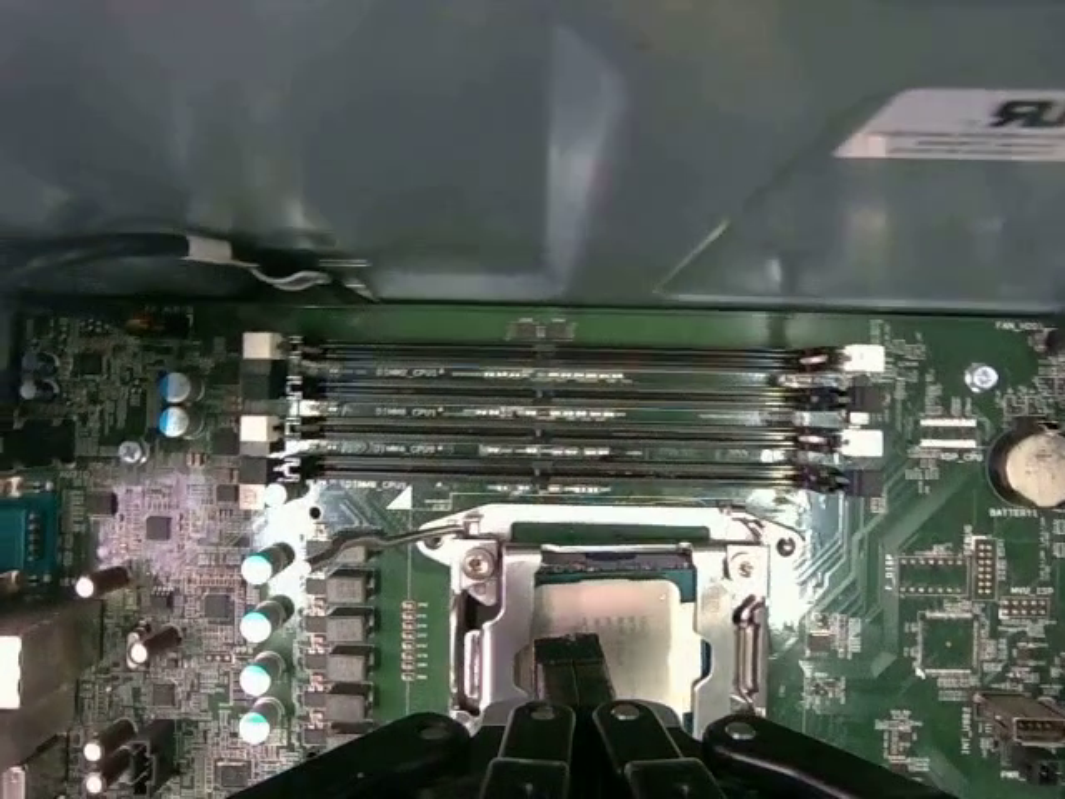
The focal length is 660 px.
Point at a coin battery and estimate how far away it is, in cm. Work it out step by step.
Pixel: (1030, 463)
Endpoints: (1025, 418), (1025, 505)
Span in pixels = 505 - 418 = 87 px
True span: about 2.3 cm
Distance = focal length * true span / span in pixels = 660 * 2.3 / 87 = 17.4 cm
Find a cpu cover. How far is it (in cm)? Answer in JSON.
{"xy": [495, 620], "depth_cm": 16.8}
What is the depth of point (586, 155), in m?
0.081
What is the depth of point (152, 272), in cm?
14.8
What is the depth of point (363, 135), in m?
0.079
